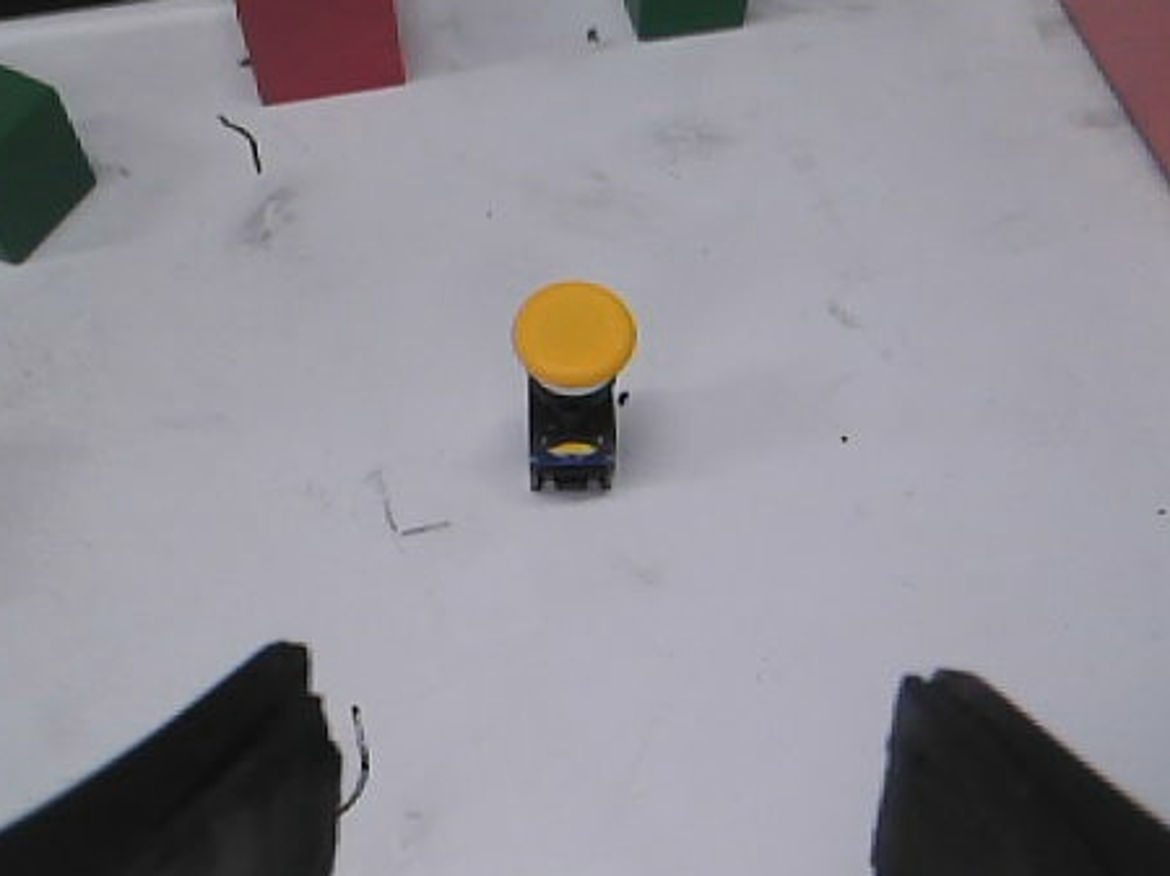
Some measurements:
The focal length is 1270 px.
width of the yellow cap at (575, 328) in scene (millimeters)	37
